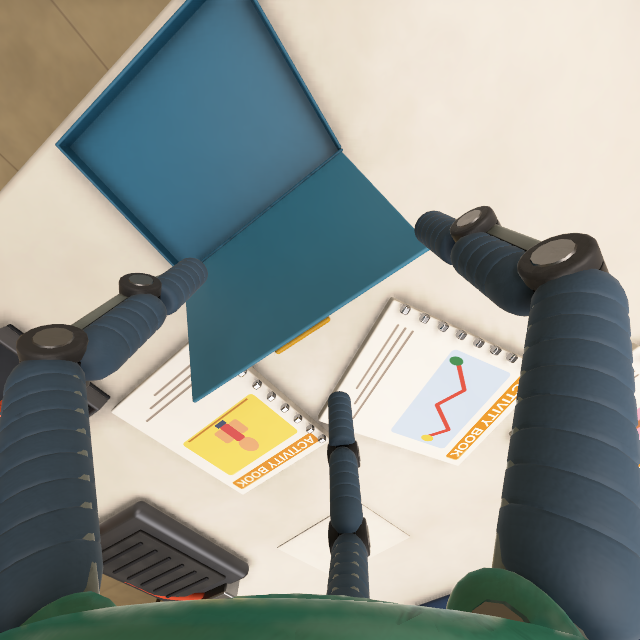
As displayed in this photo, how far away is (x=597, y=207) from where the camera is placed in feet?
1.082

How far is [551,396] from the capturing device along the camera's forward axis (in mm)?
47

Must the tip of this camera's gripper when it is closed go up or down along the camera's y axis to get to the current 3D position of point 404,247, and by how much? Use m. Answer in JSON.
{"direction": "up", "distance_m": 0.043}

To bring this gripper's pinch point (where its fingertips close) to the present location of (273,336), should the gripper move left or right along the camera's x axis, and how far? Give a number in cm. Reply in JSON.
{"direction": "left", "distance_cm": 3.5}

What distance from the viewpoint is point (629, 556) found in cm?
3.4

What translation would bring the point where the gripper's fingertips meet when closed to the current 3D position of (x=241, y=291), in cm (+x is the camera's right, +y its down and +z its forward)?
(-7.2, -2.0, 9.5)

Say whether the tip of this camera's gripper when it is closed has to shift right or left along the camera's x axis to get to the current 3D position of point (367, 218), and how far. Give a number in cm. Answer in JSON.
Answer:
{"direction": "right", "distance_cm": 3.7}

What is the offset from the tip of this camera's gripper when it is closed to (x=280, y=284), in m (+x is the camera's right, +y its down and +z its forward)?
(-0.033, -0.024, 0.073)

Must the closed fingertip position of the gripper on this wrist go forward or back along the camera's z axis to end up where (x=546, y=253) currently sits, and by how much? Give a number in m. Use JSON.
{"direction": "back", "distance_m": 0.101}

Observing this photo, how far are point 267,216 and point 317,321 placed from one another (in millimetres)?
147

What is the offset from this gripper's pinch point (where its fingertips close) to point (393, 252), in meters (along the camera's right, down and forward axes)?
(0.051, -0.040, 0.030)

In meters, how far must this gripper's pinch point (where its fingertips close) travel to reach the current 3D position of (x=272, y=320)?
0.071

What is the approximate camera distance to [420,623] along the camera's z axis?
0.86 inches

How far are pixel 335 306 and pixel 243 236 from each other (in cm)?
15.4

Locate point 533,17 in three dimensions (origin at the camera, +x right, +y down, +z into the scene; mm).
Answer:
(191, -270, 256)

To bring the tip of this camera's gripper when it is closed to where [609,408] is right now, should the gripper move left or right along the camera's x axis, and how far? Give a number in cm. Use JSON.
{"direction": "right", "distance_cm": 4.4}

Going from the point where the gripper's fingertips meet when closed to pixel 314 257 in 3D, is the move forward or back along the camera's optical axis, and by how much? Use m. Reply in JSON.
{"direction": "forward", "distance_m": 0.066}

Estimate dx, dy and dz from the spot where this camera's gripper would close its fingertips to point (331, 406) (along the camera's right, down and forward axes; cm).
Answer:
(0.8, 6.4, 2.3)

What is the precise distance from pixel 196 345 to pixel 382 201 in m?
0.202

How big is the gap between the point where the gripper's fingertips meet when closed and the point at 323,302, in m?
0.042
